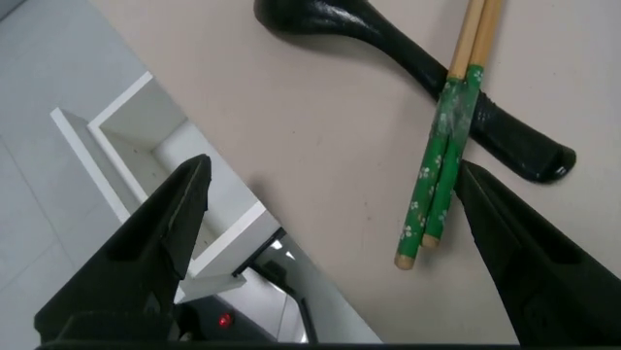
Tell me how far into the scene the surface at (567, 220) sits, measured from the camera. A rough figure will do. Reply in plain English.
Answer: It's roughly 5 inches from the lens.
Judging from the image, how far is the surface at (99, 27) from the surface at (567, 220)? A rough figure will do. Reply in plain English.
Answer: roughly 62 inches
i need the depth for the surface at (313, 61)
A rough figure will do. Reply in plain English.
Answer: Roughly 7 inches from the viewpoint.
